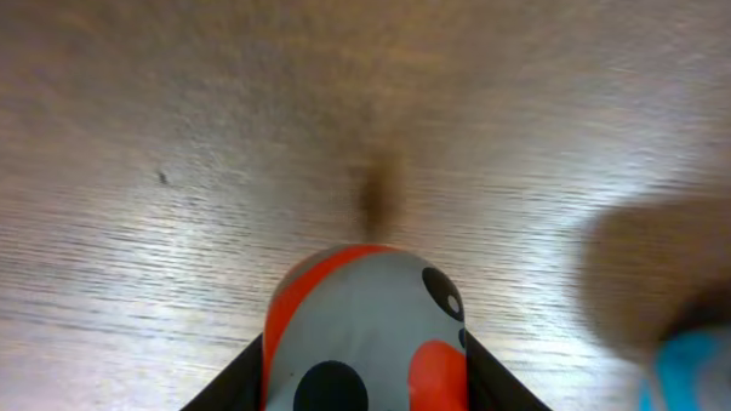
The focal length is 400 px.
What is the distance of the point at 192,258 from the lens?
0.450ft

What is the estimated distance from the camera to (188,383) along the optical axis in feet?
0.574

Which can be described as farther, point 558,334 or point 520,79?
point 558,334

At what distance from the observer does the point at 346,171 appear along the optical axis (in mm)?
115

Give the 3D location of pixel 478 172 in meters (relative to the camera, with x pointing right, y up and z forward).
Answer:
(0.032, 0.009, 0.111)

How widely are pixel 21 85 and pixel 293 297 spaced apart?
103 mm

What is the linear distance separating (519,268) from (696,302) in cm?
6.0

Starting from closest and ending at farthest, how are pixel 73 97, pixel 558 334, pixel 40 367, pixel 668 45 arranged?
1. pixel 668 45
2. pixel 73 97
3. pixel 558 334
4. pixel 40 367

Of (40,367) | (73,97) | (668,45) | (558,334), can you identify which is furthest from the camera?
(40,367)

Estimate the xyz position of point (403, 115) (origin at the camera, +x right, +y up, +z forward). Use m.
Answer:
(0.010, 0.024, 0.105)

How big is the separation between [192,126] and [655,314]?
16.0cm

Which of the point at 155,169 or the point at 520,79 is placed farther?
the point at 155,169

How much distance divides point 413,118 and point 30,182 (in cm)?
12.4

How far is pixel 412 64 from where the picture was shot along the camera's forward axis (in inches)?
3.87

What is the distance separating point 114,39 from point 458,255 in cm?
11.4

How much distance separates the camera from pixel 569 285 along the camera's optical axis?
0.128 m

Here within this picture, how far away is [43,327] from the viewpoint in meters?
0.165

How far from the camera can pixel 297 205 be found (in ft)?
0.401

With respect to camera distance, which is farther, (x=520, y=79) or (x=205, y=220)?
(x=205, y=220)

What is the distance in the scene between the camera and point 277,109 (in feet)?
0.353

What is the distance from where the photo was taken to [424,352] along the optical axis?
7.3 cm

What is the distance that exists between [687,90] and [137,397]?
0.239 meters

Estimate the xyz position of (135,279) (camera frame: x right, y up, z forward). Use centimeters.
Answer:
(-8.5, -2.7, 14.5)
